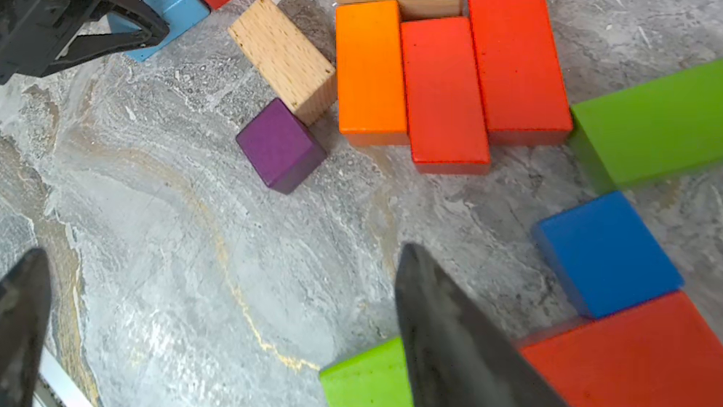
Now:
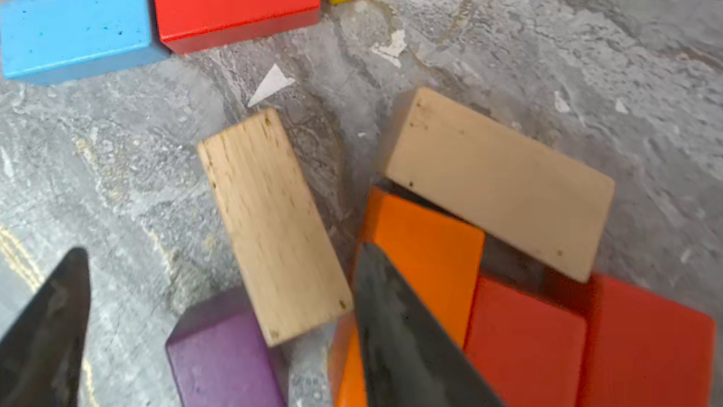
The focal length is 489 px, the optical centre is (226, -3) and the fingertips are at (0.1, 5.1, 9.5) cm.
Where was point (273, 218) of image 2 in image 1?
[277, 46]
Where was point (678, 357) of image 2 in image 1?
[526, 12]
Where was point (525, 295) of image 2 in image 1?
[428, 20]
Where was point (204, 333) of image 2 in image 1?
[255, 121]
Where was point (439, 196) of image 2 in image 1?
out of view
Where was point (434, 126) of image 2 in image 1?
out of view
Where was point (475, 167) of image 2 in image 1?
out of view
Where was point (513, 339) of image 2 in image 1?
[429, 45]
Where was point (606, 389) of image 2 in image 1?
[489, 47]
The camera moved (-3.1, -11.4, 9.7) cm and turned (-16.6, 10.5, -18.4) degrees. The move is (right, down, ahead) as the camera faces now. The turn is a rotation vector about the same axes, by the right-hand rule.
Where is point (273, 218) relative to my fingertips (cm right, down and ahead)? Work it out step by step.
In image 1: (277, 46)
Lens distortion: small
With the camera's turn undone = (277, 46) rotated by (16.6, -10.5, 18.4) degrees = (193, -96)
Parallax in y = -96 − 218 = -314 px
Pixels from centre = -96 − (-3) = -93 px
Depth = (focal length × move down − pixels from centre × move ahead) ÷ parallax = (489 × (-11.4) − (-93) × 9.7) ÷ (-314) = (-5574.6 − (-902.1)) ÷ (-314) = -4672.5 ÷ (-314) = 14.9 cm
Right of the camera ≈ 1.4 cm
Down from the camera ≈ 6.3 cm
From the fingertips = (right, down, depth) − fingertips = (1.4, 6.3, 14.9) − (0.1, 5.1, 9.5) = (1.3, 1.2, 5.4) cm
Would closing now pinch that exact spot? no
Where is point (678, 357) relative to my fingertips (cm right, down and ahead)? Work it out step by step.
In image 1: (526, 12)
Lens distortion: small
With the camera's turn undone = (526, 12) rotated by (16.6, -10.5, 18.4) degrees = (420, -51)
Parallax in y = -51 − 357 = -408 px
Pixels from centre = -51 − (-3) = -48 px
Depth = (focal length × move down − pixels from centre × move ahead) ÷ parallax = (489 × (-11.4) − (-48) × 9.7) ÷ (-408) = (-5574.6 − (-465.6)) ÷ (-408) = -5109 ÷ (-408) = 12.5 cm
Right of the camera ≈ 11.6 cm
Down from the camera ≈ 8.6 cm
From the fingertips = (right, down, depth) − fingertips = (11.6, 8.6, 12.5) − (0.1, 5.1, 9.5) = (11.5, 3.5, 3.0) cm
Would closing now pinch that exact spot? no
